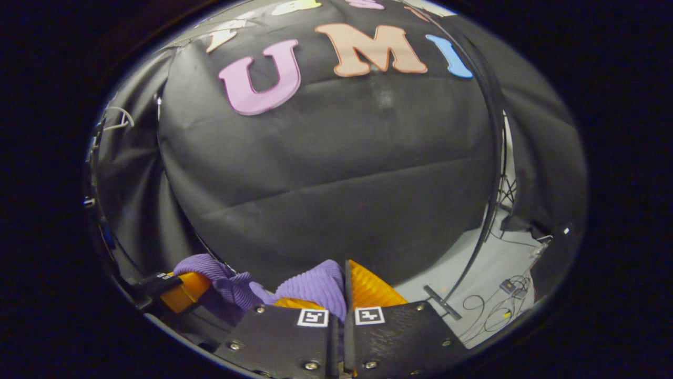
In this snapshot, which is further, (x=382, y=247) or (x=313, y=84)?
(x=382, y=247)

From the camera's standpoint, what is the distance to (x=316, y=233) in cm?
54.2

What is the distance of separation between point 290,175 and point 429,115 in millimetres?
486

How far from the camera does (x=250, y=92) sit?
384 mm

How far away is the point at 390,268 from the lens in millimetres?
663

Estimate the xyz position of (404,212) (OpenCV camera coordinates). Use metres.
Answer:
(0.231, 0.076, 0.548)

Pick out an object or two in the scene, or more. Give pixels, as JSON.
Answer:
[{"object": "bare white hanger", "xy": [128, 116]}, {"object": "purple garment", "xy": [310, 287]}, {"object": "black rack pole", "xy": [494, 158]}, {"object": "tripod", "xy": [507, 195]}]

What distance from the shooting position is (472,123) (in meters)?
0.44

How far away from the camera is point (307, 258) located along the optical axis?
1.890ft

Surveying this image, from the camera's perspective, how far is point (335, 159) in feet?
1.53

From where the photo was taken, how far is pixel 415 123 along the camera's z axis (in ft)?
1.44

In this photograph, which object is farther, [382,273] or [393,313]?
[382,273]

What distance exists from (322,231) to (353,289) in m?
0.46

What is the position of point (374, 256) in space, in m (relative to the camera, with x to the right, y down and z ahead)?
(0.144, 0.283, 0.615)

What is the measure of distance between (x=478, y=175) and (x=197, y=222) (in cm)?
110.6

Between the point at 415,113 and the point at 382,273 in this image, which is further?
the point at 382,273

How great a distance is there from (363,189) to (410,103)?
1.131ft

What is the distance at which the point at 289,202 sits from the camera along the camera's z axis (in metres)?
0.50
